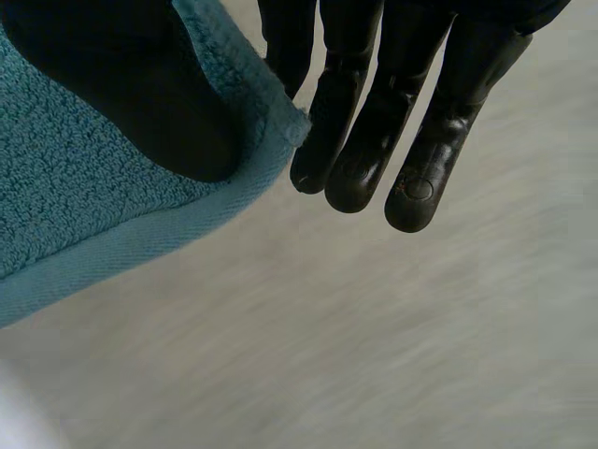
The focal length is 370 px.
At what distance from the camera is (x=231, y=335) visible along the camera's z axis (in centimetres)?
55.2

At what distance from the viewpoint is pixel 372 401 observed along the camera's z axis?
1.978 feet

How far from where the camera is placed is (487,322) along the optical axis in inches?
24.26

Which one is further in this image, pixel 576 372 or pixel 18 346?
pixel 576 372

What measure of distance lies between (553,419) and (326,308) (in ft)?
1.606

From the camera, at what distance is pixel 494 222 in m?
0.594

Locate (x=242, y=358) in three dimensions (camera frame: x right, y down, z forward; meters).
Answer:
(-0.081, 0.209, 0.559)

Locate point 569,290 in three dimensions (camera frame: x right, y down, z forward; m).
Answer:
(0.478, 0.120, 0.636)

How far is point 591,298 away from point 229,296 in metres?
0.632

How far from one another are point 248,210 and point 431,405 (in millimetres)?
450

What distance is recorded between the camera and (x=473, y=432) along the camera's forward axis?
0.642 m

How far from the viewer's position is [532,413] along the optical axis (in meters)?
0.658

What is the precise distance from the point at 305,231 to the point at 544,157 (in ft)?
1.338

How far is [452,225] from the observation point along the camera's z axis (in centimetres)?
58.7

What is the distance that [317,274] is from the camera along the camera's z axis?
564 millimetres

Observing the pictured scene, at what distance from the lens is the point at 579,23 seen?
0.571 m

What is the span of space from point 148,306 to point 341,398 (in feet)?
1.104

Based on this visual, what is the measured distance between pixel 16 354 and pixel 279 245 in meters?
0.394

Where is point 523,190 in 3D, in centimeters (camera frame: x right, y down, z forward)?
(37.1, -5.1, 59.4)
